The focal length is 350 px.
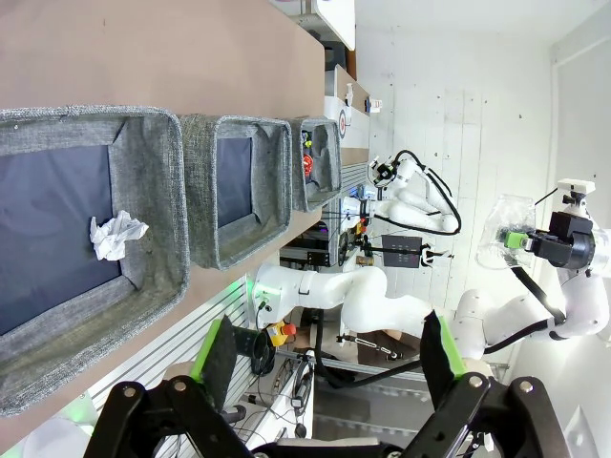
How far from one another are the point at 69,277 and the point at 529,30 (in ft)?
12.045

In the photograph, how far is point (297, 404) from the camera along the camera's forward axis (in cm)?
118.6

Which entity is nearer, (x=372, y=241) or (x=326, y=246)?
(x=326, y=246)

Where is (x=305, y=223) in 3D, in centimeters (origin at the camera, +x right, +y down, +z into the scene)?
(-0.4, -3.1, 105.1)

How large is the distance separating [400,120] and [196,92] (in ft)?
10.568

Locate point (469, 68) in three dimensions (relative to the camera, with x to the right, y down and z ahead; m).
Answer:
(1.626, -1.663, 2.943)

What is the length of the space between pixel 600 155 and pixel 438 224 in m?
1.592

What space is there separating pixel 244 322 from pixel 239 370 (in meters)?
0.154

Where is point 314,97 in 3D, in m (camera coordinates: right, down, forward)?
(0.023, -0.418, 1.009)

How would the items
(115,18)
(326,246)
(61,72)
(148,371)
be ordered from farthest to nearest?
(326,246) → (148,371) → (115,18) → (61,72)

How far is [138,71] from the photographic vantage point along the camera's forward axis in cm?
37.2

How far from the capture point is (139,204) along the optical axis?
1.282 ft

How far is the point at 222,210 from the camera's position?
0.601 m

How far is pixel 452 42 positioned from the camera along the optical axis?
9.585 ft

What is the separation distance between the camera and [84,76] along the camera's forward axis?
296 mm

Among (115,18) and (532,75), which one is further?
(532,75)

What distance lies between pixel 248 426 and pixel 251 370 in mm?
196

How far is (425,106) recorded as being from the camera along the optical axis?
322.3cm

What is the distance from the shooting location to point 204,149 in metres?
0.423

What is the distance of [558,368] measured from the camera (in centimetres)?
227.6

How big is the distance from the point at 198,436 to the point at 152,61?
457 millimetres

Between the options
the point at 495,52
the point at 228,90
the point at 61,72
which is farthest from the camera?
the point at 495,52

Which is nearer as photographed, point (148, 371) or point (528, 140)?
point (148, 371)
